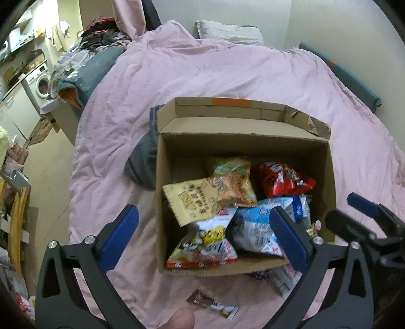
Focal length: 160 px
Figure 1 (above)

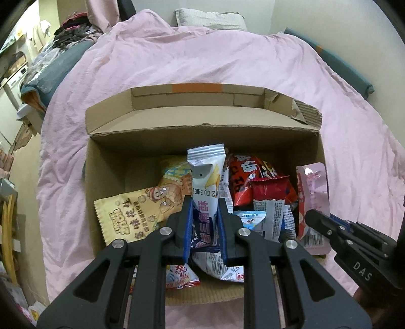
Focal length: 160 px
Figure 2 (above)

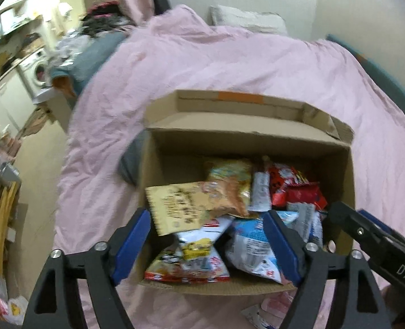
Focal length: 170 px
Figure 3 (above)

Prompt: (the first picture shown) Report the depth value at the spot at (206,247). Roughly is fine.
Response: The camera's distance to the spot at (206,247) comes out to 156 mm.

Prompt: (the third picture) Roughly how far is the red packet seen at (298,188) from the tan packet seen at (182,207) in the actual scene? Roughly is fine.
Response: The distance from the red packet seen at (298,188) to the tan packet seen at (182,207) is 140 mm.

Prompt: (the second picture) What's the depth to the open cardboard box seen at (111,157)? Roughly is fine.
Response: The distance between the lens and the open cardboard box seen at (111,157) is 175 mm.

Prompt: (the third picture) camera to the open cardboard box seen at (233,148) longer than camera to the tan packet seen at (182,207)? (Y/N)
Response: Y.

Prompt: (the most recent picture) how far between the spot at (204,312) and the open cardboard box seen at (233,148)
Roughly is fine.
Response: From the spot at (204,312) to the open cardboard box seen at (233,148) it is 246 mm.

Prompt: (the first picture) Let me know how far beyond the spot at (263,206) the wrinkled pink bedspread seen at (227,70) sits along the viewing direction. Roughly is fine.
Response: Taking the spot at (263,206) as the reference, the wrinkled pink bedspread seen at (227,70) is farther away by 424 mm.

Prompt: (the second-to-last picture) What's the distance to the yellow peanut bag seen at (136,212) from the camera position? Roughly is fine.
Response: The estimated depth of the yellow peanut bag seen at (136,212) from the camera is 131 mm.

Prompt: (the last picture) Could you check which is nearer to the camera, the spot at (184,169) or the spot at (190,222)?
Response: Comparing the spot at (184,169) with the spot at (190,222), the nearer to the camera is the spot at (190,222).

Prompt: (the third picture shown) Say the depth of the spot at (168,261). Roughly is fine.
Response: The spot at (168,261) sits 159 mm from the camera.

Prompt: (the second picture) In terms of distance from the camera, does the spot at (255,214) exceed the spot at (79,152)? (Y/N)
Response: N.

